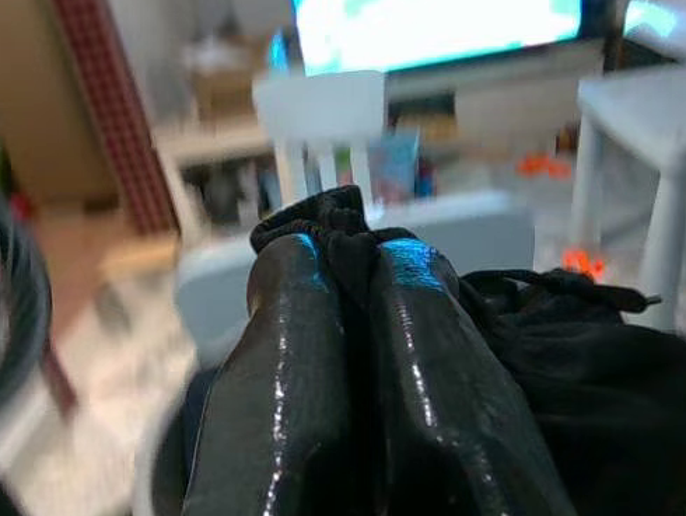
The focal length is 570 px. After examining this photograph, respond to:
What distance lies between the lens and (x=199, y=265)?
24.00 inches

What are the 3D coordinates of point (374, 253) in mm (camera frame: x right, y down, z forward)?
(5, -1, 88)

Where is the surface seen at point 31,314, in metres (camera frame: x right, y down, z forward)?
(-0.312, 0.057, 0.545)

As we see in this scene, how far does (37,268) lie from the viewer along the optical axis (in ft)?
1.795

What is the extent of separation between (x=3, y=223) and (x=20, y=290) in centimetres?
6.9

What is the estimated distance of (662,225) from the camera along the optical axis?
1.175 meters

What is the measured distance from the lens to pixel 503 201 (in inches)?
24.54

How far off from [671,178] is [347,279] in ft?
4.020

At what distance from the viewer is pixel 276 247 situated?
0.088 meters

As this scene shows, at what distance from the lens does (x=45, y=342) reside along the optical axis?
0.548m

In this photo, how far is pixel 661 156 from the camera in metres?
1.117

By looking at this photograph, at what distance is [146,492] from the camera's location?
415 millimetres

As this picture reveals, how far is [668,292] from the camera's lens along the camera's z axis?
1.232 meters

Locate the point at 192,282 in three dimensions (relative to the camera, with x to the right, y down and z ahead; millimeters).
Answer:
(-166, 27, 611)
